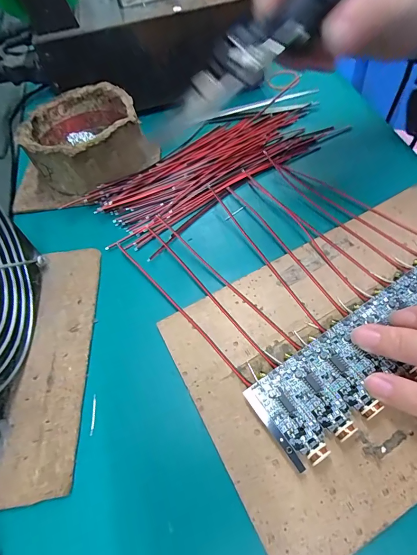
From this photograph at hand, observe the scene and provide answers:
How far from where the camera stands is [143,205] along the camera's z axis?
0.25m

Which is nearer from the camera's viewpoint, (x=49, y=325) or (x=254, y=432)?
(x=254, y=432)

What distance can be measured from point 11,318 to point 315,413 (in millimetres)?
160

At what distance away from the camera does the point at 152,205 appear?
249mm

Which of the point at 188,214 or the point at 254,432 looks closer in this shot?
the point at 254,432

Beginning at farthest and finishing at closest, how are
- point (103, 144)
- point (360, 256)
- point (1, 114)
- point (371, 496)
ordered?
point (1, 114) > point (103, 144) > point (360, 256) > point (371, 496)

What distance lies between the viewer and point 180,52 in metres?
0.29

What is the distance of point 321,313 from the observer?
17.8 cm

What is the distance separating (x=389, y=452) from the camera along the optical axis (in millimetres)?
133

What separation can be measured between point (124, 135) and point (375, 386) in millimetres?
225

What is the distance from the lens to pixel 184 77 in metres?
0.30

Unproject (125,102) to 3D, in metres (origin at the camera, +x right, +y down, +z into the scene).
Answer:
(-0.060, -0.129, 0.269)

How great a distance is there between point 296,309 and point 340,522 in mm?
100

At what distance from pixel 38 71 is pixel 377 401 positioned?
1.109ft

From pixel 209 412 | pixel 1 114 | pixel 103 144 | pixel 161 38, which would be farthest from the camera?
pixel 1 114

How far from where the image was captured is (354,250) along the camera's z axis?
199 millimetres

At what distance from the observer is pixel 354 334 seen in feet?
0.51

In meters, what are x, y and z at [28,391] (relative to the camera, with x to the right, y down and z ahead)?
(-0.091, 0.060, 0.180)

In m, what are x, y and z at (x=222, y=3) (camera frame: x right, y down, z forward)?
(0.012, -0.208, 0.272)

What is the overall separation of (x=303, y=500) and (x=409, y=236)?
161mm

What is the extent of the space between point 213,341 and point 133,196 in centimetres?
12.9

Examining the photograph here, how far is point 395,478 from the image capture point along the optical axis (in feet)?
0.42

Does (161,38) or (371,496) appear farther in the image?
(161,38)
